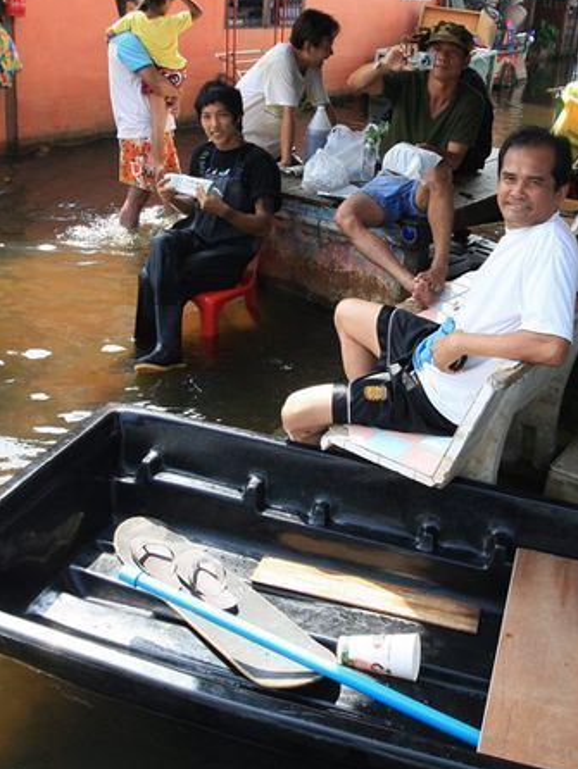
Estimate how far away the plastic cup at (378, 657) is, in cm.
269.9
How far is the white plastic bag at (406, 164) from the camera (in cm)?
506.6
